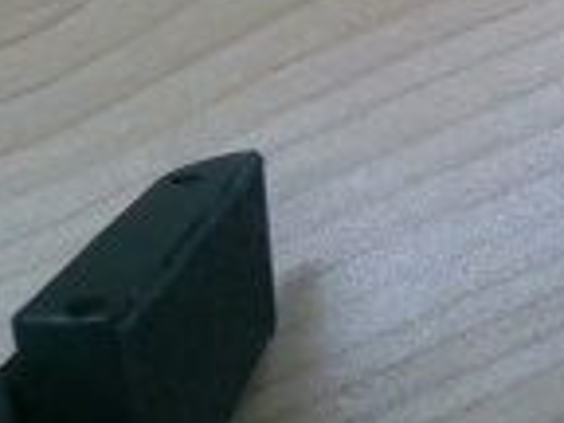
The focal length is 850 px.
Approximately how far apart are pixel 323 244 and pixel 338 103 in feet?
0.072

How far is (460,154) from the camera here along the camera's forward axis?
119 mm

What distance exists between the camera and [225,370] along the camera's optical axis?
8.3cm

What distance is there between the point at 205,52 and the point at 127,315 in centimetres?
7.5

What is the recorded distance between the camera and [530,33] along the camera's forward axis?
4.92 inches

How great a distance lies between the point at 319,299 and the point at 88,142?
4.2cm

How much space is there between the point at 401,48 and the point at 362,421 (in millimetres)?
55

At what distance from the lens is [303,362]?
0.370 ft

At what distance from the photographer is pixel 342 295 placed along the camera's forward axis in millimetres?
115

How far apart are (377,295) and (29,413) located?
0.180 ft

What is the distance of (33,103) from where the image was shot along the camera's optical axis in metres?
0.136

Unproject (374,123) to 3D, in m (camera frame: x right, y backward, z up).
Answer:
(0.014, -0.124, 0.013)

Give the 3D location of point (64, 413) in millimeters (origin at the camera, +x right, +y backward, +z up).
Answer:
(-15, -68, -15)

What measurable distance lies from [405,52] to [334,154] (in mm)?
20

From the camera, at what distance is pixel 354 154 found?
123 millimetres

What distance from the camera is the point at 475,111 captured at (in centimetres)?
12.1

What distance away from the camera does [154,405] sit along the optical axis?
7.0cm

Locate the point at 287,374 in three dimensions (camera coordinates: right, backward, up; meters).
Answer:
(0.001, -0.112, -0.021)
